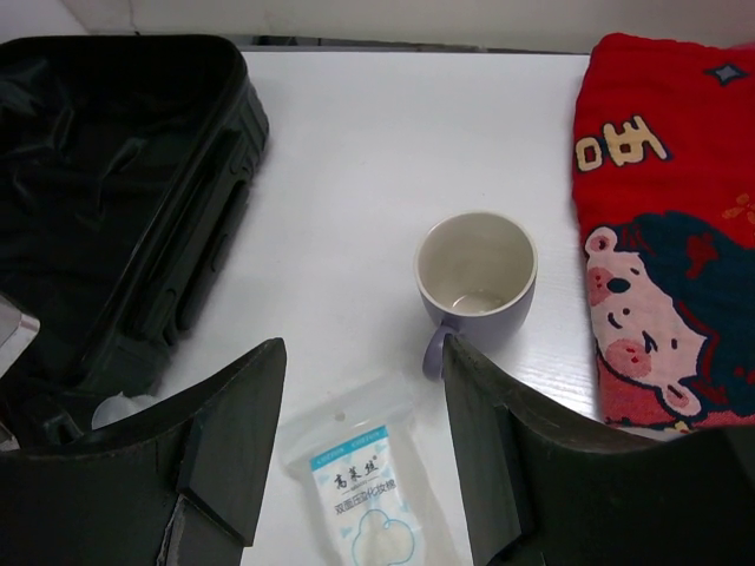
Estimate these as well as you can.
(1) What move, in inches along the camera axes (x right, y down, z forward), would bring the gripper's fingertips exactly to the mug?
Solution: (3.1, -1.5, 8.3)
